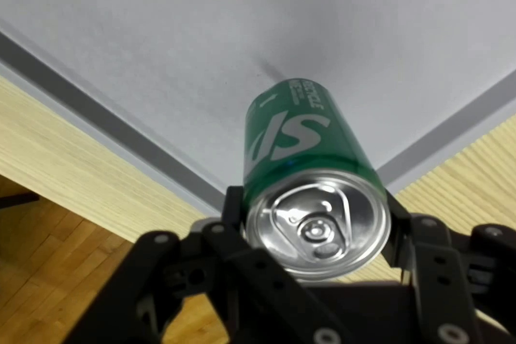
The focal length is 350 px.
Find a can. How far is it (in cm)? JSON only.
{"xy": [316, 204], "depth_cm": 13.5}
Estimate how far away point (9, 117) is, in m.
0.291
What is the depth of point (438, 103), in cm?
26.4
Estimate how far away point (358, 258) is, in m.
0.140
